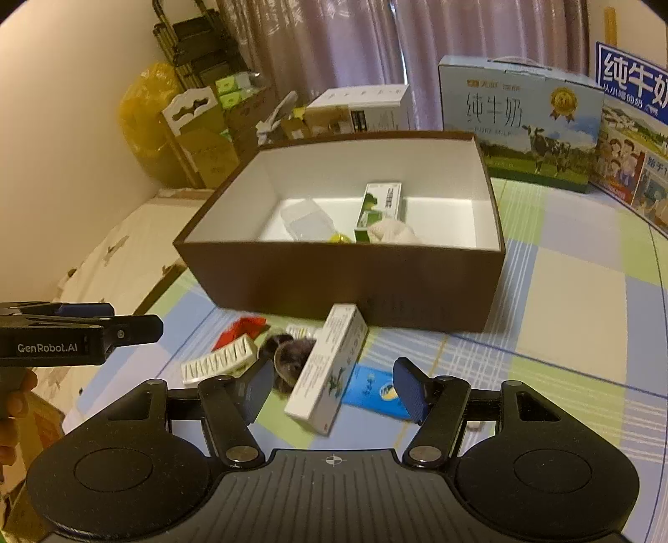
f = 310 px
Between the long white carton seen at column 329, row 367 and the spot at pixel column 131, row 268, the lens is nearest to the long white carton seen at column 329, row 367.
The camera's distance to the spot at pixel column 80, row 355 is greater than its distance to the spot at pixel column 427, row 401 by 3 centimetres.
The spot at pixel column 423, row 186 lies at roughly 45 centimetres from the camera.
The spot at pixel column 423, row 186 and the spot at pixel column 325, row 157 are 16 centimetres apart.
